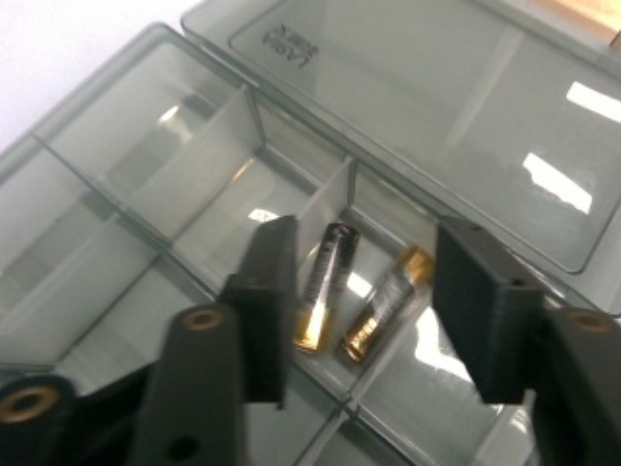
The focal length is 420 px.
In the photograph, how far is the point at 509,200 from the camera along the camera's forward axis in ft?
0.564

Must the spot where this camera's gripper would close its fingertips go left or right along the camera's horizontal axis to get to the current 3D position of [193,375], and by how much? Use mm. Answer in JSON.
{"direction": "left", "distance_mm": 29}

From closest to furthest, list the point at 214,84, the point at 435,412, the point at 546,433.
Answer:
the point at 546,433 < the point at 435,412 < the point at 214,84

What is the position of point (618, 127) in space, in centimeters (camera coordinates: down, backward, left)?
(-4.7, -17.9, -13.6)

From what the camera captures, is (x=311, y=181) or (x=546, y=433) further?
(x=311, y=181)

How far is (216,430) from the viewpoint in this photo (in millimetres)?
48

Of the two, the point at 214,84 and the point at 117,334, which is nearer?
the point at 117,334

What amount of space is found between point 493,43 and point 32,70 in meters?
0.229

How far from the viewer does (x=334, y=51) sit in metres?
0.199

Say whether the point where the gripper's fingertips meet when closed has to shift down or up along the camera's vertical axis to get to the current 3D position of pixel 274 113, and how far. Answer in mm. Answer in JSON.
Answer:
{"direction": "up", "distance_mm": 55}

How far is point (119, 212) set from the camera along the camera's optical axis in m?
0.141

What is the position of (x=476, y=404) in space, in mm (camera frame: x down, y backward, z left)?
(63, -152, -61)

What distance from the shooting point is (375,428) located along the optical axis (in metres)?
0.151

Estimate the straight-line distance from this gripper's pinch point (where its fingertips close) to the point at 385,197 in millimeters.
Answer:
74

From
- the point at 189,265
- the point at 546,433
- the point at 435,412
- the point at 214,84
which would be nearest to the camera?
the point at 546,433

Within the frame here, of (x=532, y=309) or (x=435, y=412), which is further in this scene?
(x=435, y=412)

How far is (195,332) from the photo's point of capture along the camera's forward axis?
66mm

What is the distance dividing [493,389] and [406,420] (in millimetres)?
86

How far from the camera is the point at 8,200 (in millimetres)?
162

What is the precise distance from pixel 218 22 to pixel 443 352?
0.177m

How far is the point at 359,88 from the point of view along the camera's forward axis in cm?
19.2

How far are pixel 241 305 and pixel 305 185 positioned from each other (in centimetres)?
11.7

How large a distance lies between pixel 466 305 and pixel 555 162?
12.6 cm

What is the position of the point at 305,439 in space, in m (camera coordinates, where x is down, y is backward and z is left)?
(0.075, -0.153, 0.002)

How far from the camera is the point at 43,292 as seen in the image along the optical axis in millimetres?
135

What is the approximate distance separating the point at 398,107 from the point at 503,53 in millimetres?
59

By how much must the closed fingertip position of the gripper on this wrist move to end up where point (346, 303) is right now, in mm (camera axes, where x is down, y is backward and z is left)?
(21, -54, -1)
